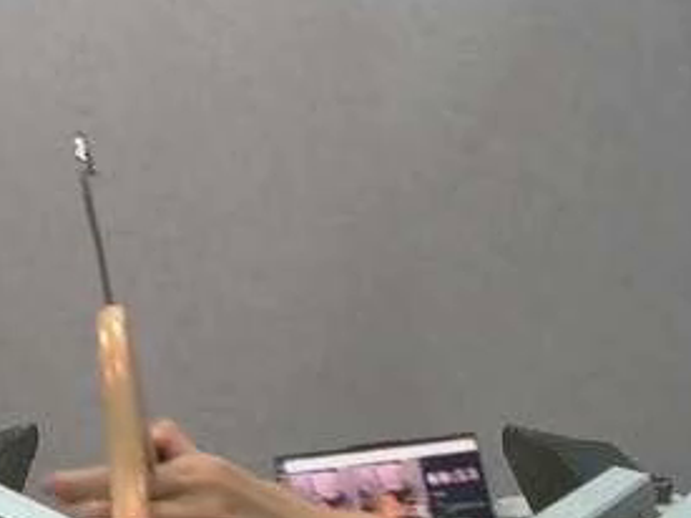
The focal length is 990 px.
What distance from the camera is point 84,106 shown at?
1.84m

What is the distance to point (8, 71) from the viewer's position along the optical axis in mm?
1827

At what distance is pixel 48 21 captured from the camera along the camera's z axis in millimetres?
1847

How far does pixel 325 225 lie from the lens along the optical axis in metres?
1.89

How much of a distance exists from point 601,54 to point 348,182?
1.884ft

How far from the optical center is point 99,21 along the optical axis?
73.32 inches

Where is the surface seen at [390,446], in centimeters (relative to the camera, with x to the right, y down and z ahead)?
(7.1, 31.6, 170.3)

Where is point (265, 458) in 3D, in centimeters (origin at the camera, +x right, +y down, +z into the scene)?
(-15.3, 36.9, 183.2)

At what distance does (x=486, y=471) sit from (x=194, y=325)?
0.60m

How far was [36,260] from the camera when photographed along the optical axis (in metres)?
1.80

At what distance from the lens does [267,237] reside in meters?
1.87

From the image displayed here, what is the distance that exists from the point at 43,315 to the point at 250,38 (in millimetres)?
665

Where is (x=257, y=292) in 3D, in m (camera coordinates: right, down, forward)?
(-0.170, 0.063, 1.860)

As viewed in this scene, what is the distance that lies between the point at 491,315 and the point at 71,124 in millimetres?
871

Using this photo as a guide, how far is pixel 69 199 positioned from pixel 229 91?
383mm

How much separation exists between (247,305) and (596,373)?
0.68 m

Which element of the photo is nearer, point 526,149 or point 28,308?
point 28,308

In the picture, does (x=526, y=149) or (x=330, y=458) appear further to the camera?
(x=526, y=149)

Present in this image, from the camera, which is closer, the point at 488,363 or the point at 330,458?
the point at 330,458

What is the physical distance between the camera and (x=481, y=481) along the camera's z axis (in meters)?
1.69

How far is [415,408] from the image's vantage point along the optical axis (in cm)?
188.5
